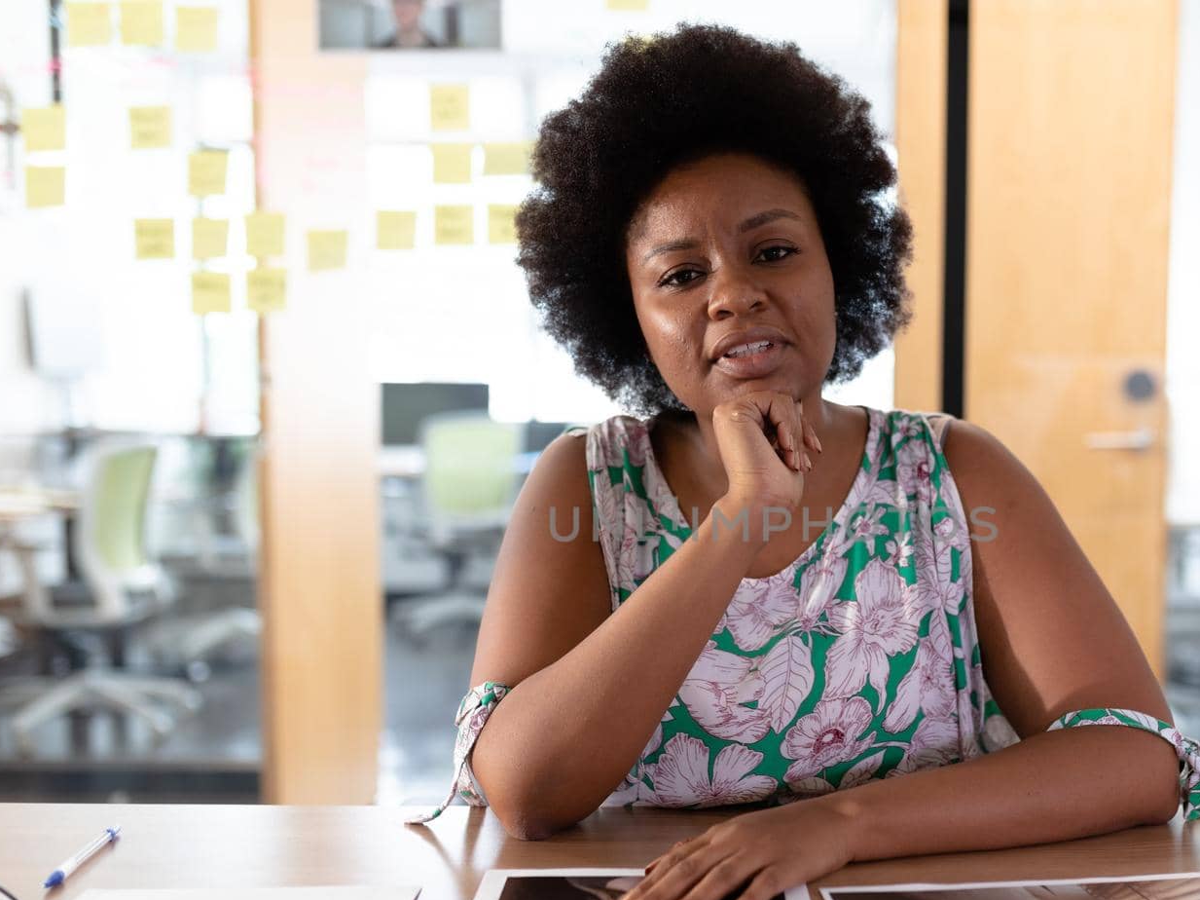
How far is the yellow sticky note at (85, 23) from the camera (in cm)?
270.3
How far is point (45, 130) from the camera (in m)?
2.74
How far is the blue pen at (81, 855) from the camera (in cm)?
91.6
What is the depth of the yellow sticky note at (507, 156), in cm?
267.4
